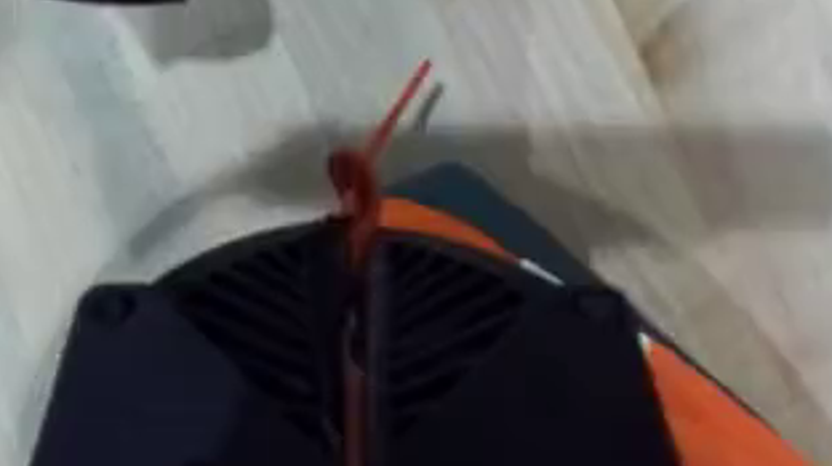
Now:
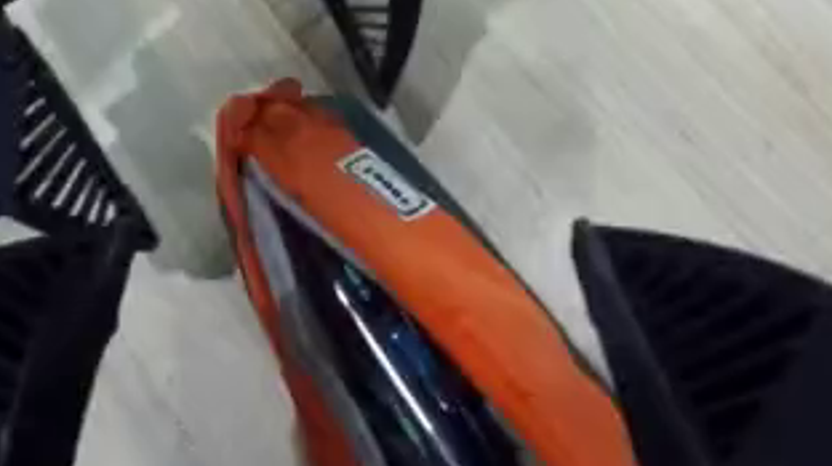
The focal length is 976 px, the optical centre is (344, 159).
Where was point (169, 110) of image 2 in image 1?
[383, 43]
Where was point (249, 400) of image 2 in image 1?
out of view
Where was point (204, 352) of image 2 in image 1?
hidden
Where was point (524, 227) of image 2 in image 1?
out of view
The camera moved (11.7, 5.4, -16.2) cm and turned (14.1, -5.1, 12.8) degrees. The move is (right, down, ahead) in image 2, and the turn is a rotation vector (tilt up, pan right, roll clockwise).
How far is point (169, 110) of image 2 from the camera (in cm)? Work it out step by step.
Match in image 1: (383, 43)
Lens distortion: small
With the camera's turn undone = (383, 43) rotated by (-14.1, 5.1, -12.8) degrees = (470, 267)
Parallax in x = 470 − 169 = 301 px
Pixels from centre = 470 − 344 = 126 px
Depth = (focal length × move right − pixels from centre × move ahead) / parallax = (976 × 11.7 − 126 × (-16.2)) / 301 = (11419.2 − (-2041.2)) / 301 = 13460.4 / 301 = 44.7 cm
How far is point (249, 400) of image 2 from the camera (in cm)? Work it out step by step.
Match in image 1: out of view, so can't triangulate
Depth by eye ≈ 41.1 cm
